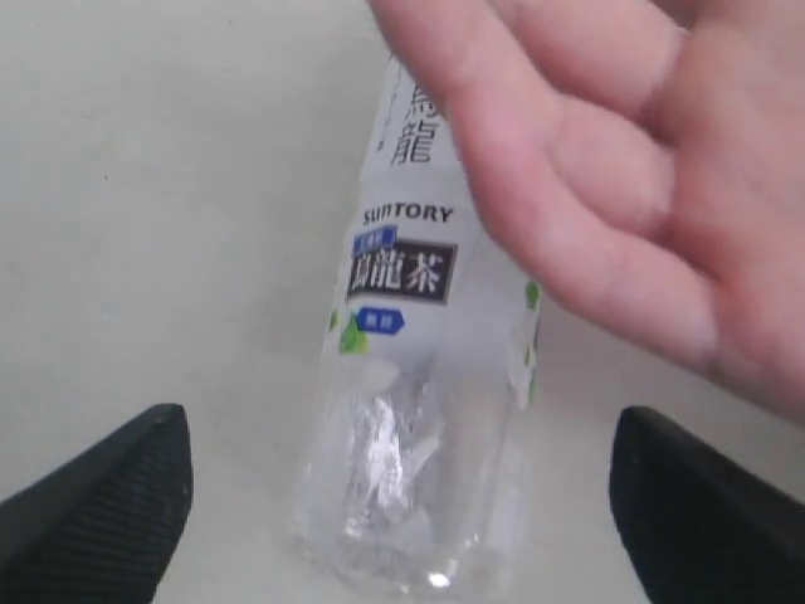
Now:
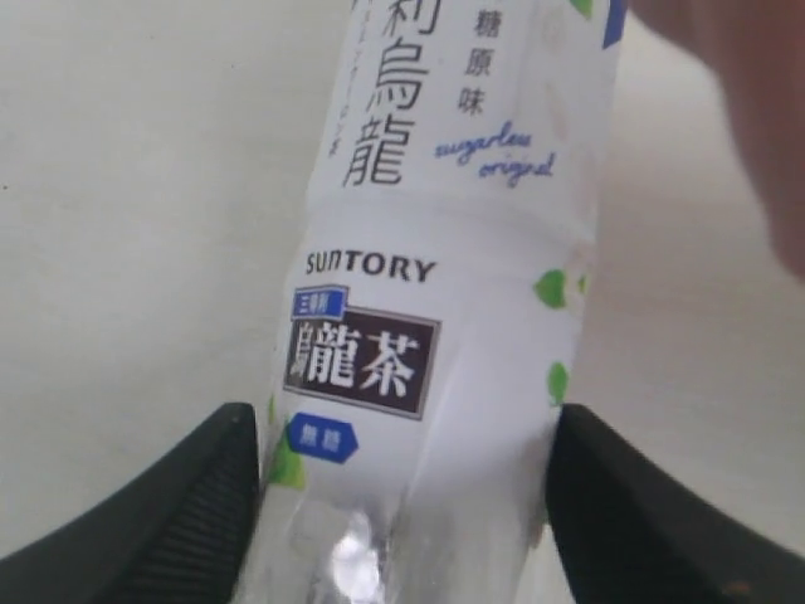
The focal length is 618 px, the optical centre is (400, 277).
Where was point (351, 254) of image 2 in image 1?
[398, 206]
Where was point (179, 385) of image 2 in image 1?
[250, 322]
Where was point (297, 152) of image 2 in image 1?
[344, 159]
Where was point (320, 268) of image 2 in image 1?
[374, 218]
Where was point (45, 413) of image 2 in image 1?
[147, 340]
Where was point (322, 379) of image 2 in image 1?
[379, 285]
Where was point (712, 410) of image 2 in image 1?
[635, 346]
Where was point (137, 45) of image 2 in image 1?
[227, 77]
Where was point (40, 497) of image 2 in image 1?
[141, 401]
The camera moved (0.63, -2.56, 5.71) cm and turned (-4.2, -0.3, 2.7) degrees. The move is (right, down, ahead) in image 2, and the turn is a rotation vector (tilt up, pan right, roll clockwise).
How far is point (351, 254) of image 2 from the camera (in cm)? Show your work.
Same point in image 1: (398, 206)
Lens distortion: small
With the camera's turn undone = (398, 206) rotated by (4.2, 0.3, -2.7) degrees = (397, 160)
Shift in y = 160 - 254 = -94 px
Pixels from centre = 160 - 277 = -117 px
Depth = (focal length * move down - pixels from centre * move ahead) / shift = (618 * (-2.56) - (-117) * 5.71) / (-94) = (-1582.08 - (-668.07)) / (-94) = -914.01 / (-94) = 9.7 cm
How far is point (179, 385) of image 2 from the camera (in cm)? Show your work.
Same point in image 1: (250, 322)
Lens distortion: small
With the camera's turn undone = (250, 322) rotated by (4.2, 0.3, -2.7) degrees = (255, 284)
Shift in y = 284 - 385 = -101 px
Pixels from centre = 284 - 277 = 7 px
Depth = (focal length * move down - pixels from centre * move ahead) / shift = (618 * (-2.56) - 7 * 5.71) / (-101) = (-1582.08 - 39.97) / (-101) = -1622.05 / (-101) = 16.1 cm
